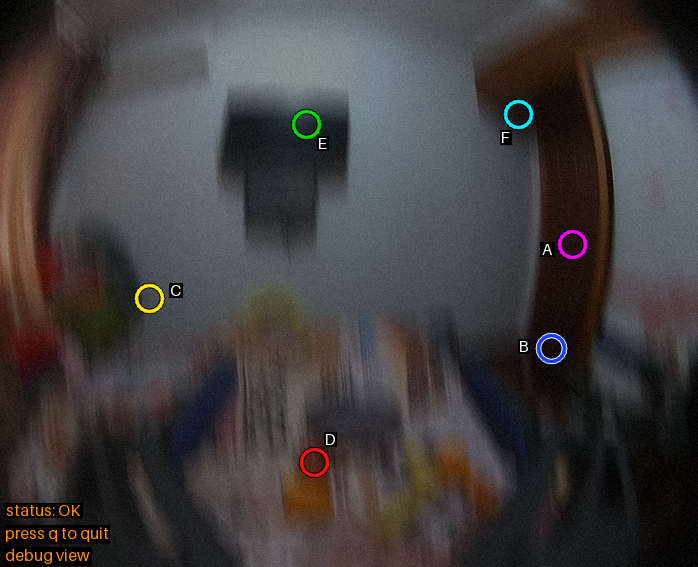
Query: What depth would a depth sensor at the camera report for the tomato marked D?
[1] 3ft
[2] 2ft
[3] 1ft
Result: 3
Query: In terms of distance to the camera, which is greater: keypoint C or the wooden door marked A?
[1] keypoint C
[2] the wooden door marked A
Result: 2
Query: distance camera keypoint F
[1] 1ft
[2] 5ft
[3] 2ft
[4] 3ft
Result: 2
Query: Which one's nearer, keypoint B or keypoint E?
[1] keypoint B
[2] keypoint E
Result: 2
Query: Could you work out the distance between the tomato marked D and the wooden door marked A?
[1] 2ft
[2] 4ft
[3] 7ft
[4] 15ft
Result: 3
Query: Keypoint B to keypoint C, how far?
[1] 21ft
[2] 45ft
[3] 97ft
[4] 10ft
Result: 4
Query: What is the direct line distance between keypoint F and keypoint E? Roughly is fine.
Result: 6ft.
